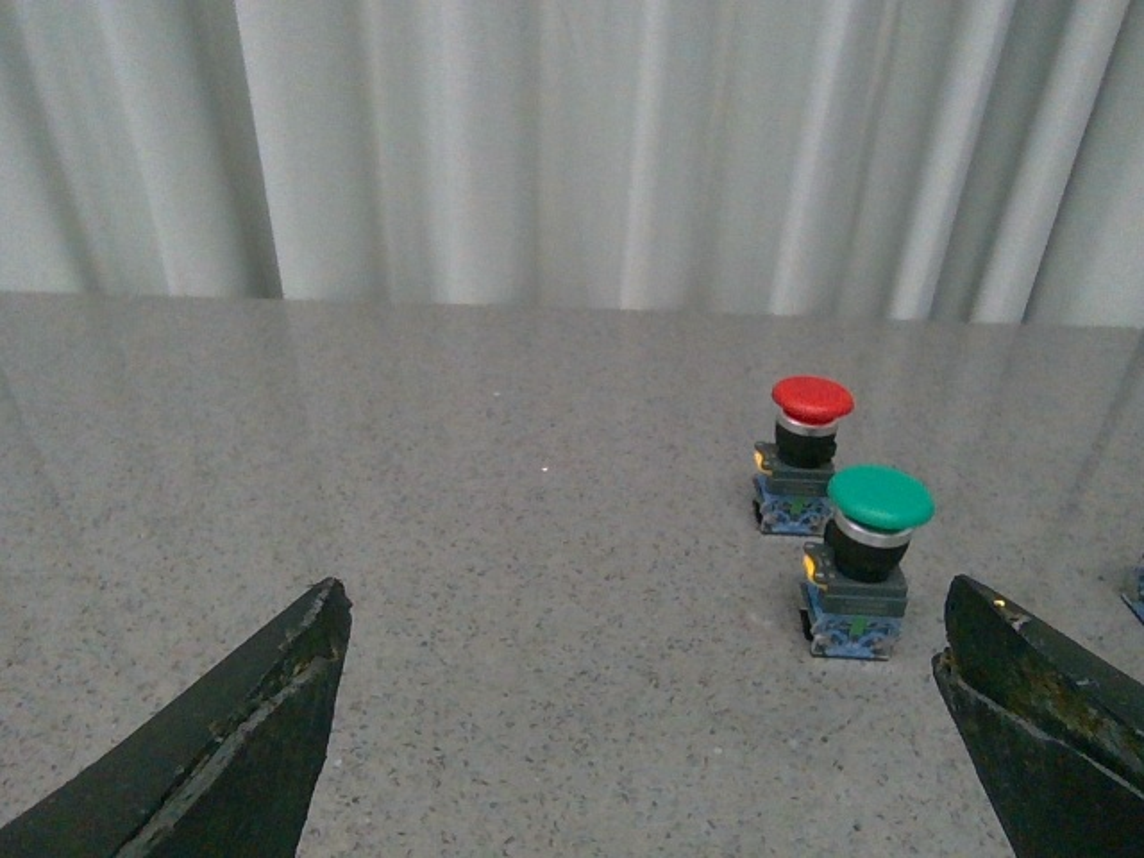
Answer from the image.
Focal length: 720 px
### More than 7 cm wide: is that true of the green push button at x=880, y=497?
No

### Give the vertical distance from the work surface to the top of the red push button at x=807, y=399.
8 cm

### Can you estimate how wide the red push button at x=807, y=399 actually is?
4 cm

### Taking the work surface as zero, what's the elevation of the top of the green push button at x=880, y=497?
8 cm

